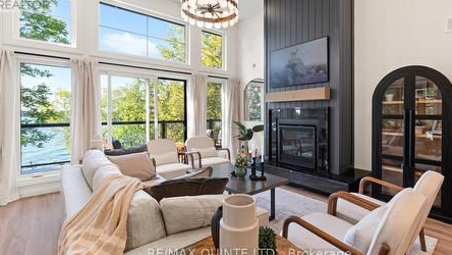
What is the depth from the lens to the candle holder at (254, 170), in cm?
318.7
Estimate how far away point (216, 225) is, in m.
1.269
